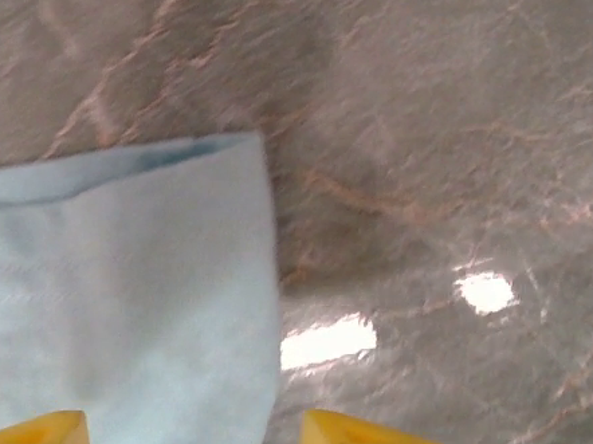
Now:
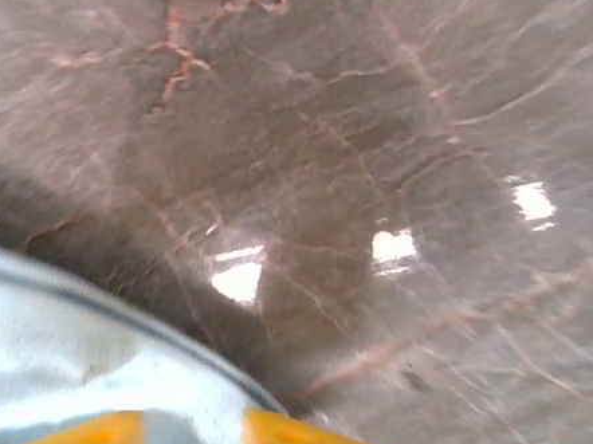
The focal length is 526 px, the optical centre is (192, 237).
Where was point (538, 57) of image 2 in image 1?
[378, 374]
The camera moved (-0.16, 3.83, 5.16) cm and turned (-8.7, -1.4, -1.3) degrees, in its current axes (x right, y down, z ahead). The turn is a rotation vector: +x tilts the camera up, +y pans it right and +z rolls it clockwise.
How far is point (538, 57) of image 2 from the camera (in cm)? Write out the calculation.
In image 1: (378, 374)
Lens distortion: small
Without the rotation = (378, 374) rotated by (8.7, 1.4, 1.3) degrees = (385, 296)
Parallax in y = 296 - 57 = 239 px
Pixels from centre = 296 - 237 = 59 px
Depth = (focal length × move down - pixels from centre × move ahead) / parallax = (526 × 3.83 - 59 × 5.16) / 239 = (2014.58 - 304.44) / 239 = 1710.14 / 239 = 7.2 cm
